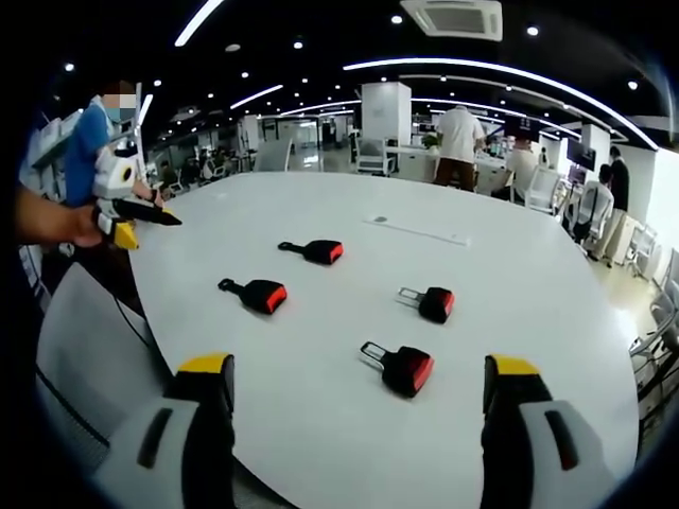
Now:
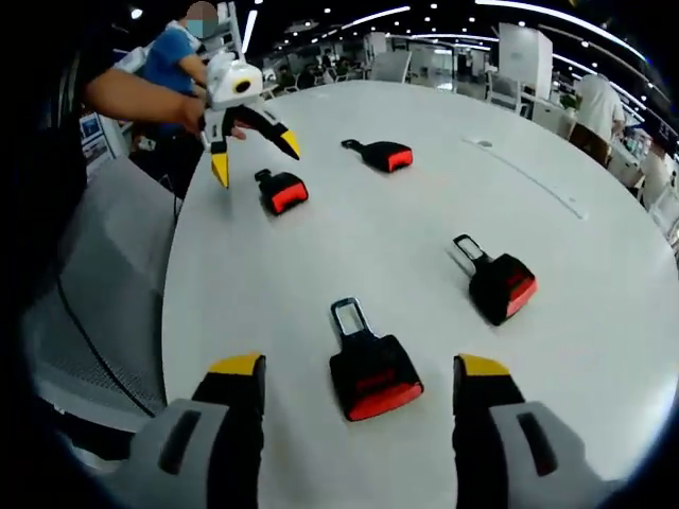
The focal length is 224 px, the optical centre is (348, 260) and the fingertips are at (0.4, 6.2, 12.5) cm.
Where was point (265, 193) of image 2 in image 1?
[246, 300]
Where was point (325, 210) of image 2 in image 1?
[300, 301]
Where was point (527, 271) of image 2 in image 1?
[445, 290]
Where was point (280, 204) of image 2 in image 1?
[272, 305]
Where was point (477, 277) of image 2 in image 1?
[422, 304]
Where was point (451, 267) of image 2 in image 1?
[403, 307]
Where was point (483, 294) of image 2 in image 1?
[429, 311]
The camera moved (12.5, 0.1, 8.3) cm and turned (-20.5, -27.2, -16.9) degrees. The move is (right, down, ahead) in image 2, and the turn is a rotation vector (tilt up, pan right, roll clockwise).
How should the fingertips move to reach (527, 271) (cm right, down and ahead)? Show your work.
Match in image 1: (445, 290)
Lens distortion: too large to triangulate
Estimated depth ≈ 13.8 cm
Right of the camera ≈ 14.4 cm
Down from the camera ≈ 1.0 cm
Offset = (right, down, depth) − fingertips = (14.4, 1.0, 13.8) − (0.4, 6.2, 12.5) = (14.0, -5.2, 1.3) cm
Between the fingers? no
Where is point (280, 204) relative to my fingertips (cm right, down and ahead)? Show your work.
Match in image 1: (272, 305)
Lens distortion: small
Corrected for the turn = (272, 305) rotated by (20.5, 27.2, 16.9) degrees = (383, 216)
Disparity in x = 383 − 280 = 103 px
Pixels from centre = 383 − 348 = 35 px
Depth = (focal length × move right − pixels from centre × move ahead) ÷ disparity = (224 × 12.5 − 35 × 8.3) ÷ 103 = (2800 − 290.5) ÷ 103 = 2509.5 ÷ 103 = 24.4 cm
Right of the camera ≈ -7.8 cm
Down from the camera ≈ -6.4 cm
Offset = (right, down, depth) − fingertips = (-7.8, -6.4, 24.4) − (0.4, 6.2, 12.5) = (-8.2, -12.6, 11.9) cm
Between the fingers? no
